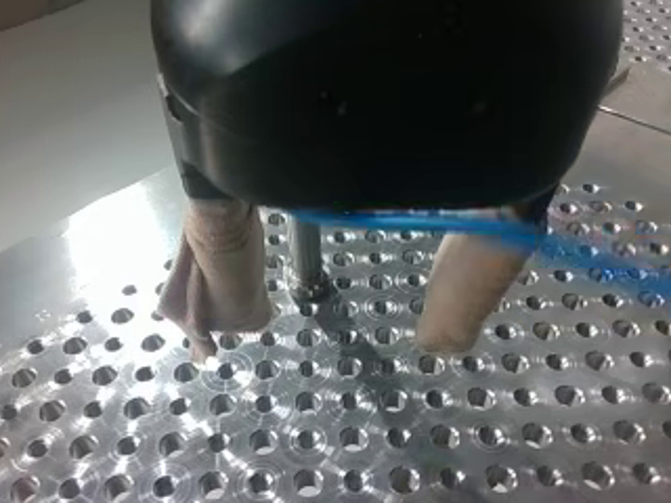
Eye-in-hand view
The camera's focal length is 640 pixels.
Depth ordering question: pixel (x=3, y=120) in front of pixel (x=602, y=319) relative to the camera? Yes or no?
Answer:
No
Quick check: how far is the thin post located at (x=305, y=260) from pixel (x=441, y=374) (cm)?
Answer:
Just about 6.4cm.
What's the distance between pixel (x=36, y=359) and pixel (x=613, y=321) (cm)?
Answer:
Roughly 20.8cm.
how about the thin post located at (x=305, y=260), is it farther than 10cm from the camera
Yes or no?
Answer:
Yes
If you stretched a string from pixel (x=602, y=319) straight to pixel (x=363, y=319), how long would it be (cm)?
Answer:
Roughly 8.6cm.
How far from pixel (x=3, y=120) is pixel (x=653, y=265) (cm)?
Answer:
My estimate is 181.1cm.
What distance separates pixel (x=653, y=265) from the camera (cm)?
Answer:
The camera is 25.6cm from pixel (x=653, y=265).
